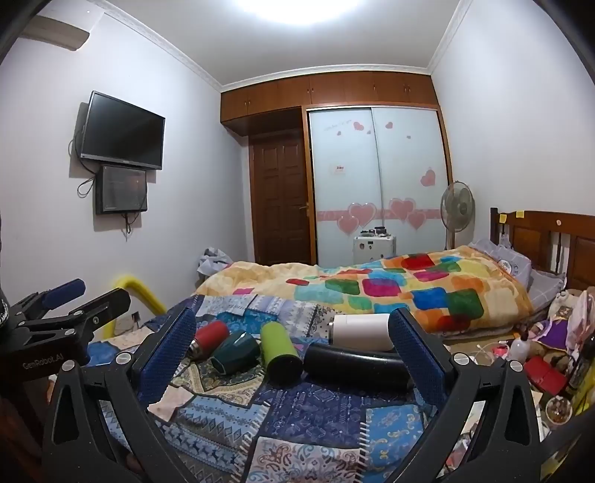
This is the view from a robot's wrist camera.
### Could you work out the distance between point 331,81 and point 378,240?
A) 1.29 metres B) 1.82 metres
B) 1.82 metres

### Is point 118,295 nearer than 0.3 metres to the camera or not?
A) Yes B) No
A) Yes

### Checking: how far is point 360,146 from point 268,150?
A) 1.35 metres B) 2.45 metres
A) 1.35 metres

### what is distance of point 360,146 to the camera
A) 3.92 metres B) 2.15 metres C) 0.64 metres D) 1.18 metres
B) 2.15 metres

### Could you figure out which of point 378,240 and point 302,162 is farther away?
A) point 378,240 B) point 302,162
B) point 302,162

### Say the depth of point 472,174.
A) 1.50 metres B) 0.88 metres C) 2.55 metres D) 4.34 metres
A) 1.50 metres

